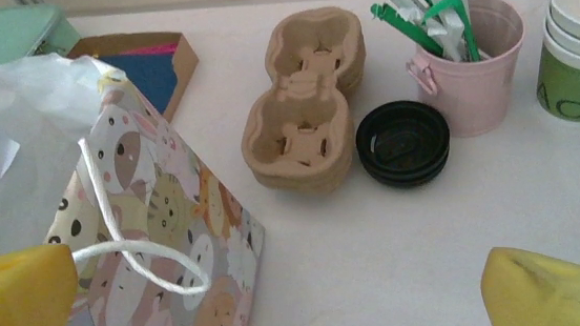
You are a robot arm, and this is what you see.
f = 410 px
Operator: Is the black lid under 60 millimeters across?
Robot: No.
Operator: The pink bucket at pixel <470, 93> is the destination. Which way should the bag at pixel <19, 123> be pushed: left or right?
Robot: Right.
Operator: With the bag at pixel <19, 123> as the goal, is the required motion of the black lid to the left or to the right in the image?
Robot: Left.
